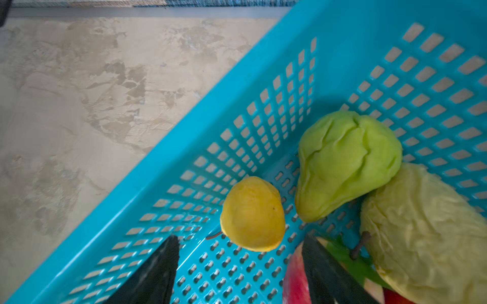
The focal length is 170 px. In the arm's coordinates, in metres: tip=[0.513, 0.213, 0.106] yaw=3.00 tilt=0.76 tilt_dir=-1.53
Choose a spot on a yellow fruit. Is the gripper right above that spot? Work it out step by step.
Yellow fruit: pixel (252, 223)
Where the gripper would land: (245, 237)
Error right in the image ≈ 0.005 m
Error up in the image ≈ 0.009 m
Image right, in the arm's axes = (cos(yaw), sin(yaw)) = (cos(3.00), sin(3.00)) = (-0.990, 0.141)
Image up, in the arm's axes = (-sin(yaw), cos(yaw)) = (-0.141, -0.990)
Move = error right · image right + error up · image up = 0.005 · (-0.990, 0.141) + 0.009 · (-0.141, -0.990) = (-0.006, -0.008) m
New position = tip + move = (0.513, 0.213) + (-0.006, -0.008) = (0.507, 0.205) m
Length of the move = √((-0.006)² + (-0.008)²) = 0.010 m
Lined up (within 0.02 m)? 0.010 < 0.02, so yes
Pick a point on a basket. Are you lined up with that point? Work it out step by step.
Basket: pixel (388, 59)
Where the gripper would land: (245, 237)
Error right in the image ≈ 0.101 m
Error up in the image ≈ 0.108 m
Image right, in the arm's axes = (cos(yaw), sin(yaw)) = (cos(3.00), sin(3.00)) = (-0.990, 0.141)
Image up, in the arm's axes = (-sin(yaw), cos(yaw)) = (-0.141, -0.990)
Move = error right · image right + error up · image up = 0.101 · (-0.990, 0.141) + 0.108 · (-0.141, -0.990) = (-0.115, -0.093) m
New position = tip + move = (0.513, 0.213) + (-0.115, -0.093) = (0.398, 0.120) m
Length of the move = √((-0.115)² + (-0.093)²) = 0.148 m
Lined up (within 0.02 m)? 0.148 ≥ 0.02, so no
